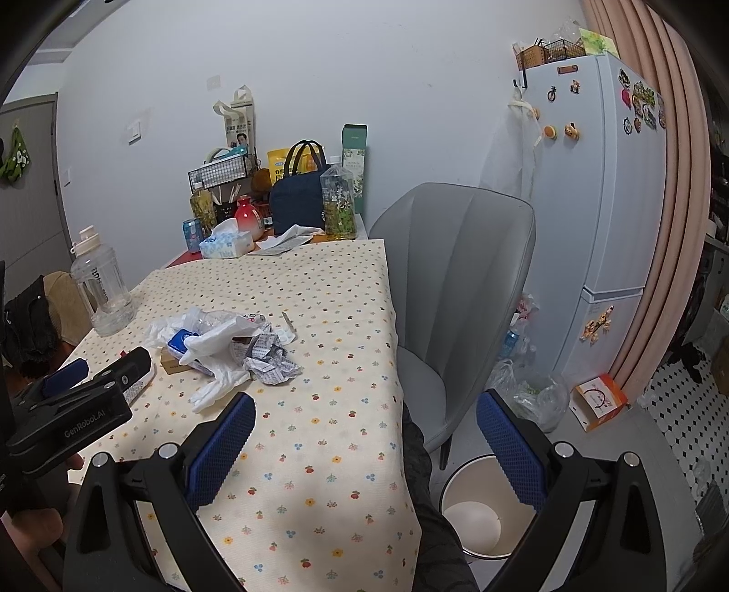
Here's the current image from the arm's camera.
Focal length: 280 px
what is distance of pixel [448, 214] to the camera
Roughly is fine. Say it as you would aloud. Twenty-five inches
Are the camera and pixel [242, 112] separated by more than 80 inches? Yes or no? No
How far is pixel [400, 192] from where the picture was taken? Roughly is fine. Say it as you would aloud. Forty-three inches
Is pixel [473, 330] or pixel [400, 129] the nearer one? Pixel [473, 330]
